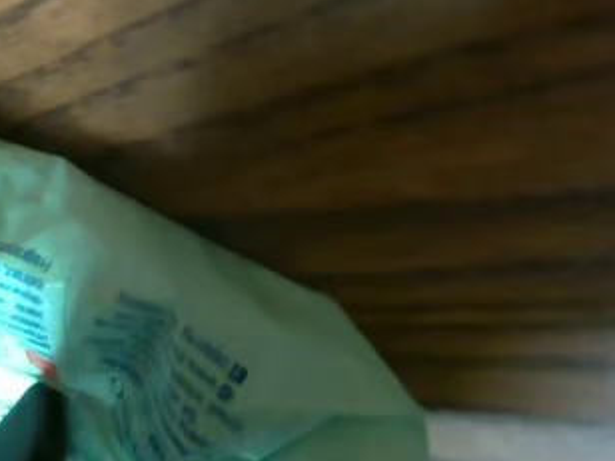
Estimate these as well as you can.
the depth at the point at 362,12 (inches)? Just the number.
2.6
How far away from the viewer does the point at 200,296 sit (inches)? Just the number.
3.0
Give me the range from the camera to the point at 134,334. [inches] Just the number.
3.0
